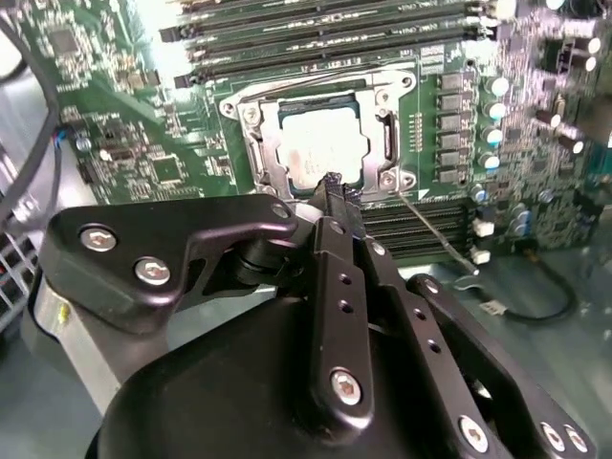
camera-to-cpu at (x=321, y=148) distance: 20.5 centimeters
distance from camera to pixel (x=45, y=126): 18.6 centimeters
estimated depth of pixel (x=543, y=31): 18.0 centimeters
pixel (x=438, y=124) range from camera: 20.1 centimeters
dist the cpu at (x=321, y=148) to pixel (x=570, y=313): 15.9 centimeters
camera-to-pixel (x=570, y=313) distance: 20.0 centimeters
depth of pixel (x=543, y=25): 17.9 centimeters
